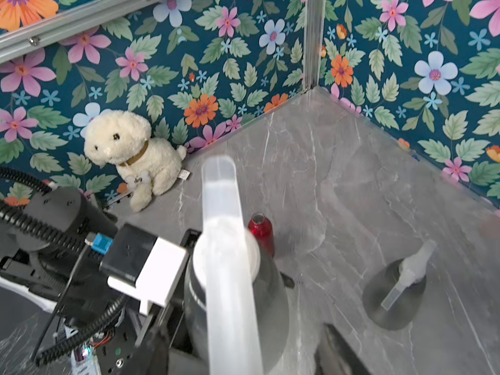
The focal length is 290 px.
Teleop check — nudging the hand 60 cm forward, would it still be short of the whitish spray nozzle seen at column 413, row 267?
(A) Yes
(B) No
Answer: B
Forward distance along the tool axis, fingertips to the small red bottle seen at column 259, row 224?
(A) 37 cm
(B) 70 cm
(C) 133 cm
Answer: A
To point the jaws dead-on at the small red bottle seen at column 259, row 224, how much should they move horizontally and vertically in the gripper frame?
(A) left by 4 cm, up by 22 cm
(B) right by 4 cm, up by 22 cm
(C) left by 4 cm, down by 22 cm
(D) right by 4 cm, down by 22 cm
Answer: D
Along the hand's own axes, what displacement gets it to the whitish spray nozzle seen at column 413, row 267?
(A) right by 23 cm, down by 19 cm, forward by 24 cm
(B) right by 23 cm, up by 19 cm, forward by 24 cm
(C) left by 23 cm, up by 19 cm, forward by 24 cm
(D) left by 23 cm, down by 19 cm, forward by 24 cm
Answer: A
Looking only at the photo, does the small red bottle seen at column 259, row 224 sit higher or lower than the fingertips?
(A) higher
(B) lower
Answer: A
